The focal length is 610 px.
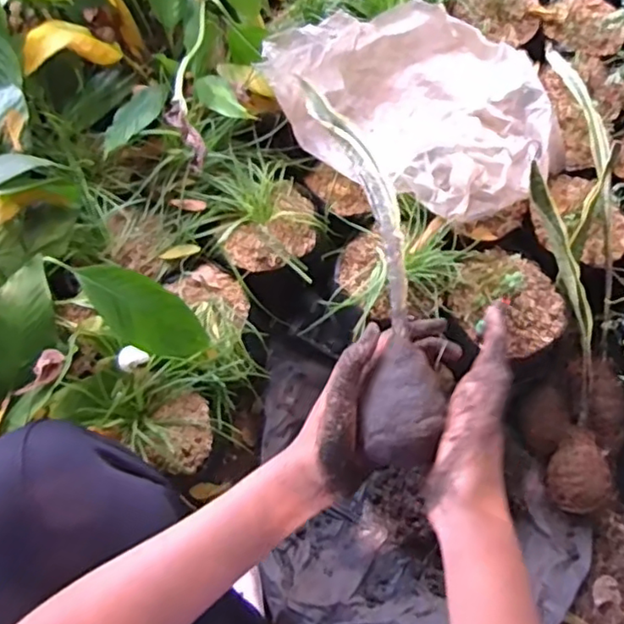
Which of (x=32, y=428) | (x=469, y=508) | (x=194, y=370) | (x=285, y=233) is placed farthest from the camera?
(x=285, y=233)

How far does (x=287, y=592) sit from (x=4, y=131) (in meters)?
0.631

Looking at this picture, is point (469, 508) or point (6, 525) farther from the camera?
point (6, 525)

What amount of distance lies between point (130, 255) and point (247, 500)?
0.508m

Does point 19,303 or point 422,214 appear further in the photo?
point 422,214

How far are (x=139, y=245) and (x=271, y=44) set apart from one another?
1.091 feet

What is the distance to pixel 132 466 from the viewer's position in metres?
0.501

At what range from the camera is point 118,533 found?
0.460m

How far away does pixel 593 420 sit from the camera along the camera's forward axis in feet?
2.628

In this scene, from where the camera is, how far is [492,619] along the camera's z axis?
37.1 cm

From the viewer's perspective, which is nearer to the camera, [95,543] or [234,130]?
[95,543]

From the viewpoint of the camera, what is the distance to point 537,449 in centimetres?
86.3

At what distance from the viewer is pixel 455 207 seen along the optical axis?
2.513ft

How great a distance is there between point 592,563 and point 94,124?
2.962 feet

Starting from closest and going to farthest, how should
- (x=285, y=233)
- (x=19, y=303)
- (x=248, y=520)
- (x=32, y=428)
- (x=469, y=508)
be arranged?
(x=469, y=508), (x=248, y=520), (x=32, y=428), (x=19, y=303), (x=285, y=233)

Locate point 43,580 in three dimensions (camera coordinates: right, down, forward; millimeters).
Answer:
(-177, 176, 434)

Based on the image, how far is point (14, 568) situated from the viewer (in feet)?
1.430

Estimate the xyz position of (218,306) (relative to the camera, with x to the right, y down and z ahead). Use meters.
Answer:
(-0.120, -0.009, 0.798)

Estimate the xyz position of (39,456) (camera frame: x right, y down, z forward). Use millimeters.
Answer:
(-192, 101, 456)

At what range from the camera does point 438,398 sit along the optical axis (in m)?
0.418

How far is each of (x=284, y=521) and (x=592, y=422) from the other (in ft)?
1.766

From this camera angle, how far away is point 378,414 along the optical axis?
0.414m

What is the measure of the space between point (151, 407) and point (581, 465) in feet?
1.790
